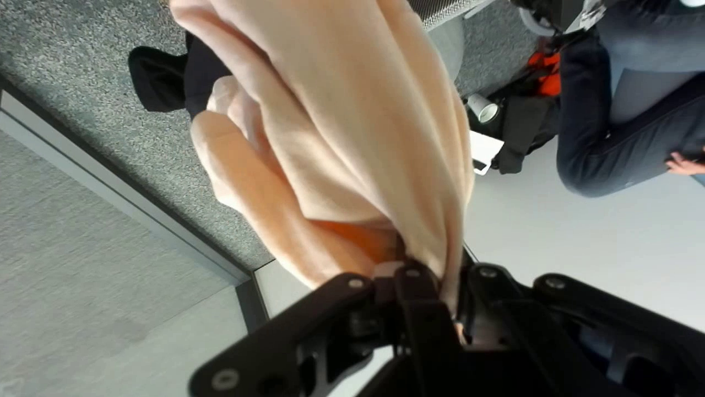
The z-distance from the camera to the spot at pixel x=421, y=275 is 13 centimeters.
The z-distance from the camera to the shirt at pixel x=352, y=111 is 14 centimeters.
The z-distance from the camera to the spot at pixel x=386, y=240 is 15 centimeters.
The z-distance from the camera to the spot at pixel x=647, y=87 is 93 centimeters.
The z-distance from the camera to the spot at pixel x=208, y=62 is 35 centimeters.
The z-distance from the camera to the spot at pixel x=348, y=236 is 16 centimeters.
